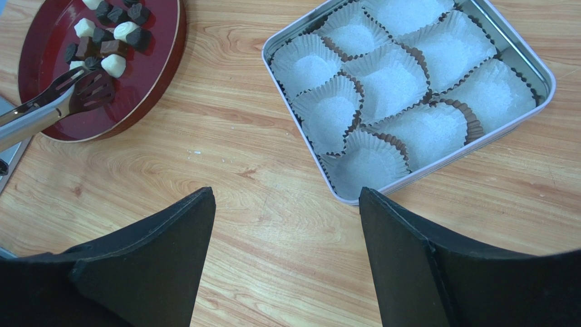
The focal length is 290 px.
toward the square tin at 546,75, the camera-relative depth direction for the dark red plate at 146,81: closer
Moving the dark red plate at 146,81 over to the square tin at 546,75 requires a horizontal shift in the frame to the right.
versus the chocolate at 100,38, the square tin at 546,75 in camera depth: closer
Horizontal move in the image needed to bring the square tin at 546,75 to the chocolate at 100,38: left.
